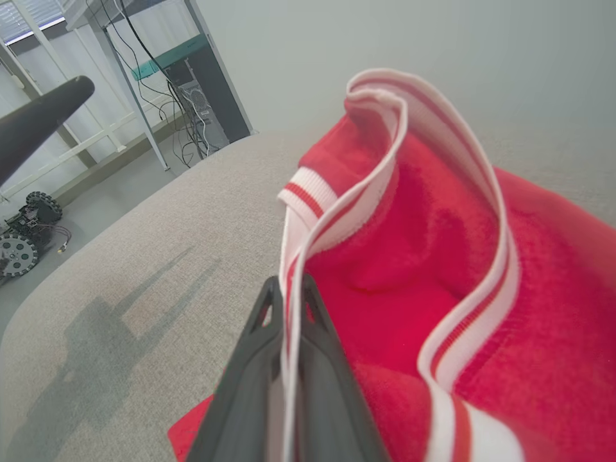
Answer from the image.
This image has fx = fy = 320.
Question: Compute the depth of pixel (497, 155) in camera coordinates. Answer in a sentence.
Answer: The depth is 0.25 meters.

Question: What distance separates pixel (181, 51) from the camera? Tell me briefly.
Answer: Approximately 1.18 meters.

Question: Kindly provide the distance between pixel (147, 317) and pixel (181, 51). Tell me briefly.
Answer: Roughly 1.24 meters in a straight line.

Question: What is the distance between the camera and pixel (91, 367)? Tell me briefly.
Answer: Approximately 0.22 meters.

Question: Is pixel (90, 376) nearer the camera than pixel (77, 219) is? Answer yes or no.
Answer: Yes

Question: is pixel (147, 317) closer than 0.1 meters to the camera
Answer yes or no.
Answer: No

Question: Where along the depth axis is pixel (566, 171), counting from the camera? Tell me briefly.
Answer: Close to 0.22 meters.

